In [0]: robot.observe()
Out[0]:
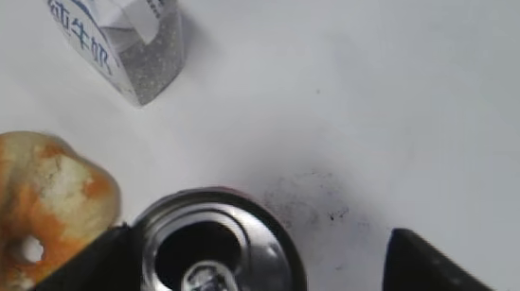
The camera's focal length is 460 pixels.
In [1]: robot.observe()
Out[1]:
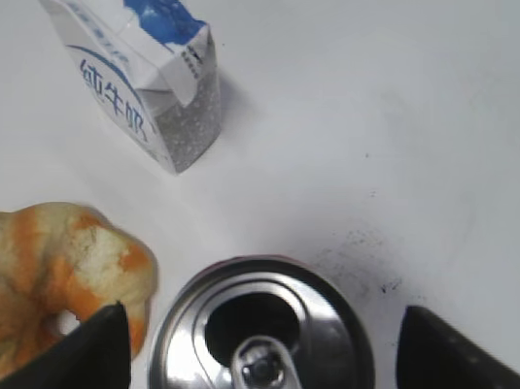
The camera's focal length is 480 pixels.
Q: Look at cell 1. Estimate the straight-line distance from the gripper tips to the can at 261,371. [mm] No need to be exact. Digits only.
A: 12
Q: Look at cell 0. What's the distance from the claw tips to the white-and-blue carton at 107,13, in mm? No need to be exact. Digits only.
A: 123
